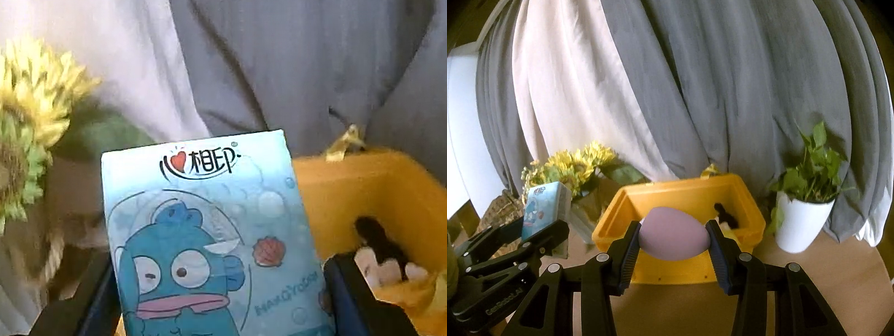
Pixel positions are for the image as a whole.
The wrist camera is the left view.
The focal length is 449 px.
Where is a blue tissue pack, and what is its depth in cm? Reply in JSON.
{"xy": [218, 280], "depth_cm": 9.9}
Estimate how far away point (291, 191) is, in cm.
11.2
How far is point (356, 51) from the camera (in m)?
0.428
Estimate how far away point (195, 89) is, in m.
0.508
